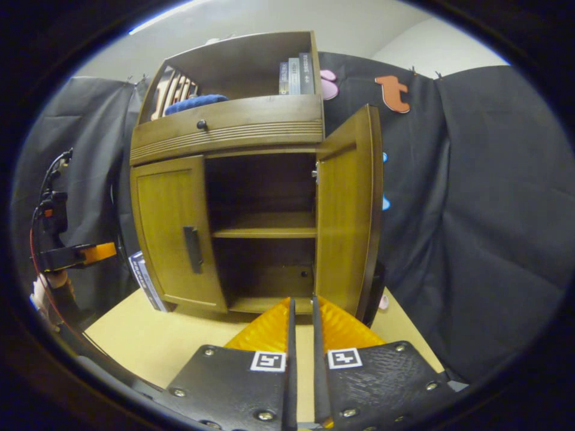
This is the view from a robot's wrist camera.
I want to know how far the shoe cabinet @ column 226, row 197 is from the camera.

0.704 meters.

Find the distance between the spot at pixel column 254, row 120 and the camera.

Around 0.377 meters.

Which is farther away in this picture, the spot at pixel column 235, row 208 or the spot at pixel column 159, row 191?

The spot at pixel column 235, row 208 is farther.

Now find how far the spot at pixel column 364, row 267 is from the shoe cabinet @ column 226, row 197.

Roughly 0.645 meters in a straight line.

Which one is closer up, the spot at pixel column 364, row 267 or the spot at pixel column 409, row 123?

The spot at pixel column 364, row 267 is in front.

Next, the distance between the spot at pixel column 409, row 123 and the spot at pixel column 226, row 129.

They're about 0.854 meters apart.

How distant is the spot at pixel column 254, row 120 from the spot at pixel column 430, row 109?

roughly 0.962 meters

